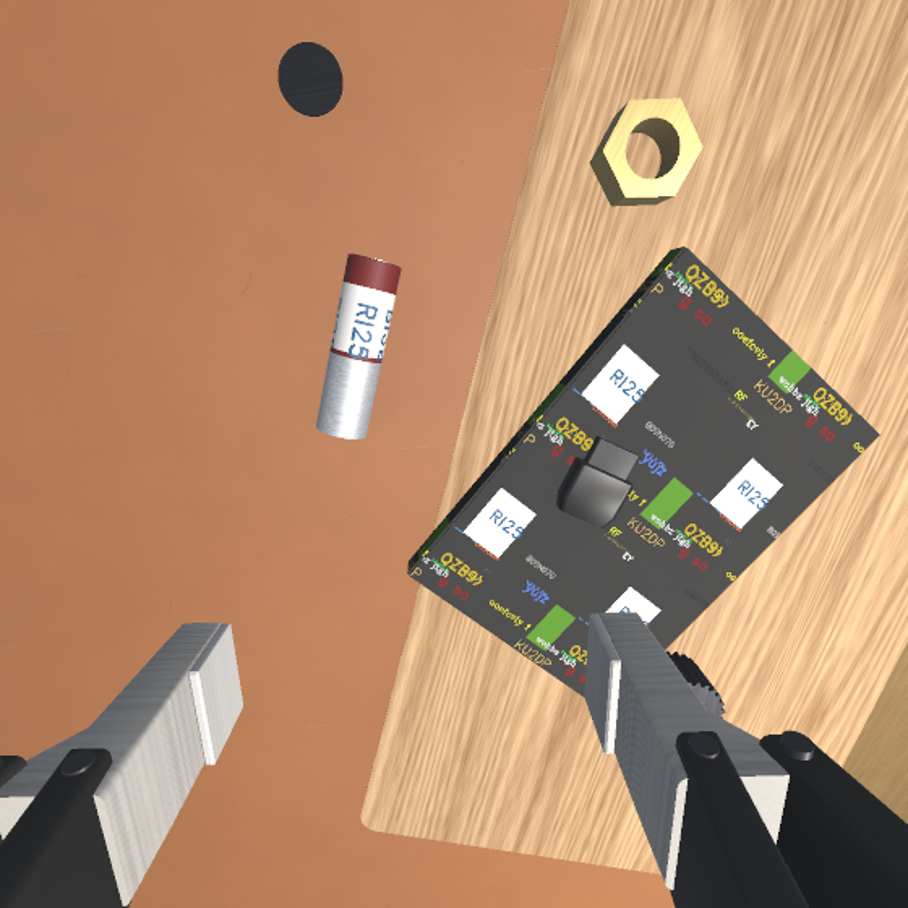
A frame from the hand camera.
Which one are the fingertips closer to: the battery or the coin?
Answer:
The battery is the nearer one.
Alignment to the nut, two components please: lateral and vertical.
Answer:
93 millimeters right and 142 millimeters up, roughly.
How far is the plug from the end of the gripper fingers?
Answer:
The fingertips are 119 millimeters from the plug.
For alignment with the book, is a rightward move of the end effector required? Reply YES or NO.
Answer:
YES
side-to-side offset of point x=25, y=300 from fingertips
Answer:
Looks like 161 millimeters left.
